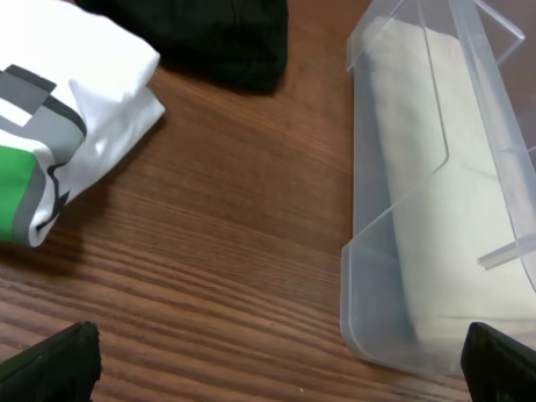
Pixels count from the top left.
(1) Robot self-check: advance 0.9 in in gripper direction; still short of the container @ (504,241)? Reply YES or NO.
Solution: YES.
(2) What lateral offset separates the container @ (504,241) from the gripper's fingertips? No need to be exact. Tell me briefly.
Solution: Lining my fingers up with the container @ (504,241) takes a sideways move of 8 cm right.
